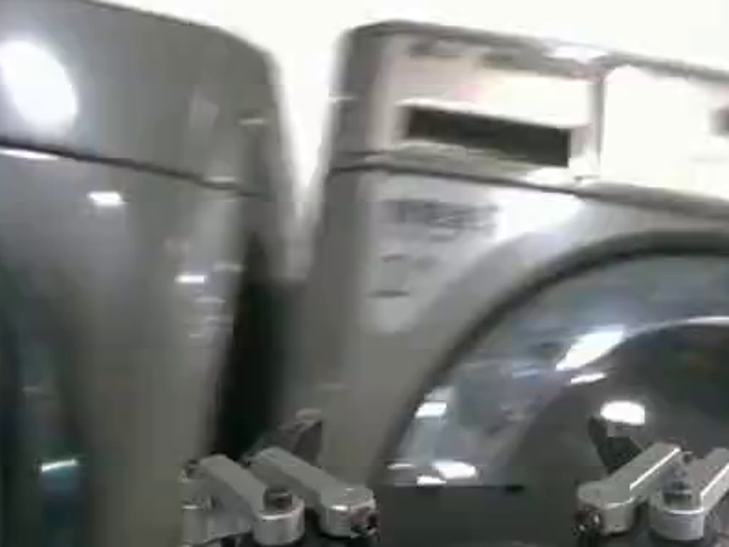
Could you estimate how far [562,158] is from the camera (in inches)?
19.41

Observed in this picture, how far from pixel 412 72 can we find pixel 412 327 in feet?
0.72

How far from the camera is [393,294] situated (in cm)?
47.0

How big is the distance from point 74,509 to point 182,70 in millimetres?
350

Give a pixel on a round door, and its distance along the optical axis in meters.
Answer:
[718,415], 0.457 meters

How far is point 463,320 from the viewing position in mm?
462

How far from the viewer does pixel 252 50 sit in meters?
0.55

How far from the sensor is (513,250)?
1.562 feet

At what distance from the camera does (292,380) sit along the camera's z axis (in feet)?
1.57

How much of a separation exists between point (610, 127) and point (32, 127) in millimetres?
466

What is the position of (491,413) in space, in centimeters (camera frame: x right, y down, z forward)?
(9.6, 10.5, 44.8)

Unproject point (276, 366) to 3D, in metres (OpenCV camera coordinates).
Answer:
(-0.070, 0.075, 0.502)

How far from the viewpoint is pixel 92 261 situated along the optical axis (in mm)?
483

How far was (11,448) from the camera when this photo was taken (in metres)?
0.47

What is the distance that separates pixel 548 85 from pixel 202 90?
29.0cm
